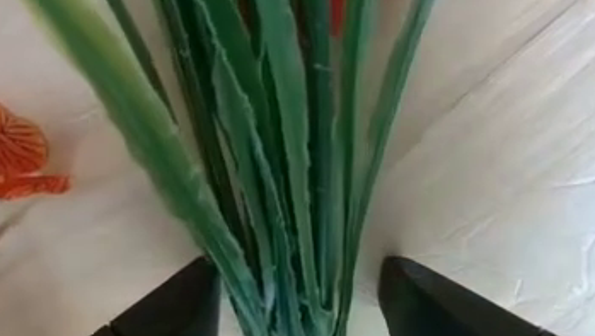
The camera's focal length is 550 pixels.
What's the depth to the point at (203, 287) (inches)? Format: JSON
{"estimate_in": 3.5}
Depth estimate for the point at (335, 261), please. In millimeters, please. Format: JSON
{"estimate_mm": 95}
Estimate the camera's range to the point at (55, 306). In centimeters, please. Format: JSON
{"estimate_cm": 9.3}
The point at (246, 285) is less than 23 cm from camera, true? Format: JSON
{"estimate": true}
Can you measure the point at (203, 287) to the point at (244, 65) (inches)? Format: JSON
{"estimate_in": 1.4}
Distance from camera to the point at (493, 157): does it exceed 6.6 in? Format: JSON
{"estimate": false}
